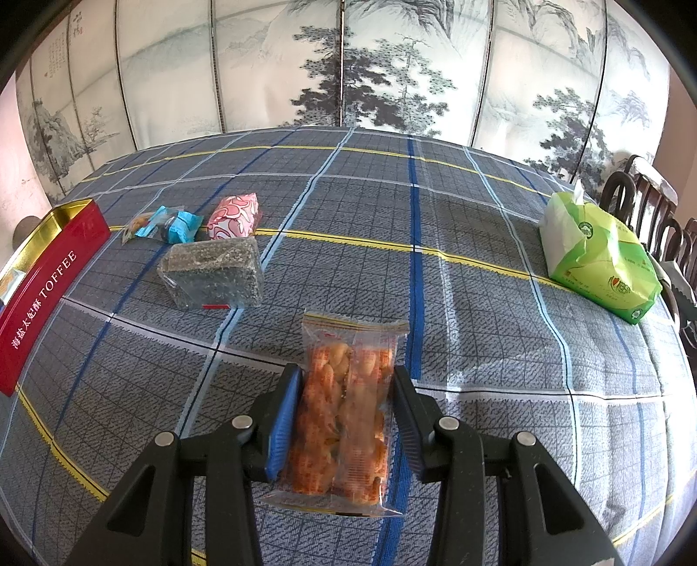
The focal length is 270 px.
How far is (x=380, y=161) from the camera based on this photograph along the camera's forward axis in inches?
12.08

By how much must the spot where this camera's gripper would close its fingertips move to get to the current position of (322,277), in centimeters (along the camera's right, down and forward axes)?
(-1.4, -5.2, 4.1)

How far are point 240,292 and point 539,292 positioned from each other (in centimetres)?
21.2

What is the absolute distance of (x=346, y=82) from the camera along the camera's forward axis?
656 mm

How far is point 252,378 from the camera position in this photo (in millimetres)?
125

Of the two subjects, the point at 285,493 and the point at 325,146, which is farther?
the point at 325,146

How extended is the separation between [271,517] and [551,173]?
1.264m

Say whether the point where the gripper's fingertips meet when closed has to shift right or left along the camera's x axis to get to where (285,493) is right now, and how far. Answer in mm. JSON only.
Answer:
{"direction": "left", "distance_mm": 23}

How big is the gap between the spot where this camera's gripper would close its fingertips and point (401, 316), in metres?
0.048

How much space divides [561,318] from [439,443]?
0.159m

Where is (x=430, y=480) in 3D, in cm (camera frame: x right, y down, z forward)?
(2.5, 5.2, 6.2)

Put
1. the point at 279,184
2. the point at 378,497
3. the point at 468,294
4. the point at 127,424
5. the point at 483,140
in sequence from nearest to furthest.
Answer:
the point at 378,497 → the point at 127,424 → the point at 468,294 → the point at 279,184 → the point at 483,140

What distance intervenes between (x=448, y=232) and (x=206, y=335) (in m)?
0.196

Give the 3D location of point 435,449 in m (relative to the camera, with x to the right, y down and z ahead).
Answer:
(0.027, 0.044, 0.067)

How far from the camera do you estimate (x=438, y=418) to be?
7.6 centimetres

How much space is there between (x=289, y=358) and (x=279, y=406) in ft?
0.162

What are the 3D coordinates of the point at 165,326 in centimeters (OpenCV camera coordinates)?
(-11.2, 1.6, 14.2)

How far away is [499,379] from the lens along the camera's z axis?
0.122 metres

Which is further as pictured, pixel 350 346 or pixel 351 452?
pixel 350 346

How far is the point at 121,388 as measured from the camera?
11.2 cm

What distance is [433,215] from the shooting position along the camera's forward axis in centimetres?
22.5

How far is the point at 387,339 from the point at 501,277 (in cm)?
11.7

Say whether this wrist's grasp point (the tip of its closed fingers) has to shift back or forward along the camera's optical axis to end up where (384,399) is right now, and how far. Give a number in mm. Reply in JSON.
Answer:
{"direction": "back", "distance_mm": 28}

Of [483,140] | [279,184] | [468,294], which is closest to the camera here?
[468,294]

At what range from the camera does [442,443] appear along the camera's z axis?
6.8cm

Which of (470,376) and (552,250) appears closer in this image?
(470,376)

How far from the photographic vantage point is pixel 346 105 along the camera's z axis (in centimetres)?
72.3
